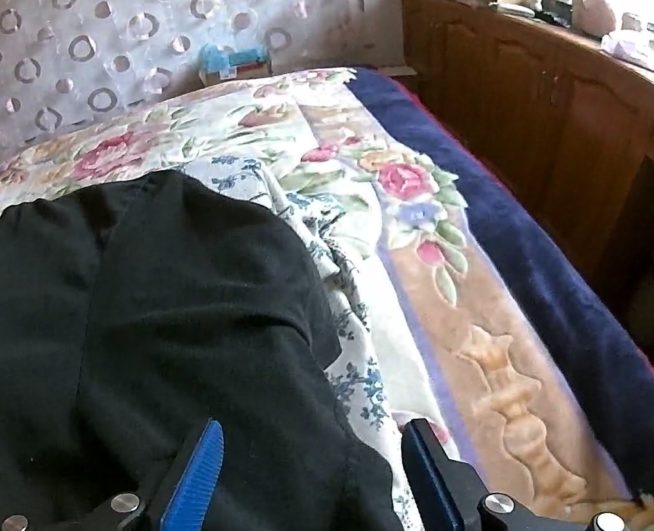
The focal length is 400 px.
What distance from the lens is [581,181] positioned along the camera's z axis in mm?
950

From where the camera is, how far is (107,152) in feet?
3.500

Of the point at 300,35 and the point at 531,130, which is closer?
the point at 531,130

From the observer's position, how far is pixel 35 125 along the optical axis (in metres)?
1.597

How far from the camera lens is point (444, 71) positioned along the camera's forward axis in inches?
59.76

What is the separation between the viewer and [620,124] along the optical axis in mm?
753

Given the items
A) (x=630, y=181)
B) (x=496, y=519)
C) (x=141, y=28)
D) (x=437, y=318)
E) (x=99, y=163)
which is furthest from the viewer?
(x=141, y=28)

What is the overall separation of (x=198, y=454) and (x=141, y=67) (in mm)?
2025

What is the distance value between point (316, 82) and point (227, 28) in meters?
0.781

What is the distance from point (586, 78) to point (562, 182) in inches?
13.18

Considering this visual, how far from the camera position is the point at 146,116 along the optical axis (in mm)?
1216

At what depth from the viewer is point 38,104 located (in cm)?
153.5

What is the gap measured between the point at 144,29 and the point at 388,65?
119.3cm

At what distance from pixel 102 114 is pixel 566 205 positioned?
6.621ft

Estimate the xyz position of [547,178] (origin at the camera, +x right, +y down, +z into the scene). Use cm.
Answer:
(67.3, -29.1, 109.9)

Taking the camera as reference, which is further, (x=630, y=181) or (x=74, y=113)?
(x=74, y=113)

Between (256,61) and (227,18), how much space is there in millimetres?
286

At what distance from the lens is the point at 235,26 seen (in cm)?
162.0

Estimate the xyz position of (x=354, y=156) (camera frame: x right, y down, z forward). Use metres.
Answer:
(0.057, -0.231, 0.830)

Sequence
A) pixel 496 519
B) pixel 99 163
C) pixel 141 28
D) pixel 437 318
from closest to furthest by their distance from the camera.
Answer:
pixel 496 519 → pixel 437 318 → pixel 99 163 → pixel 141 28

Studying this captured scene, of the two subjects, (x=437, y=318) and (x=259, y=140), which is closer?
(x=437, y=318)

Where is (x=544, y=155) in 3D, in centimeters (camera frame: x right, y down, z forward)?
(66.1, -36.1, 108.4)

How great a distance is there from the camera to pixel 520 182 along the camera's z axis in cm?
124.1
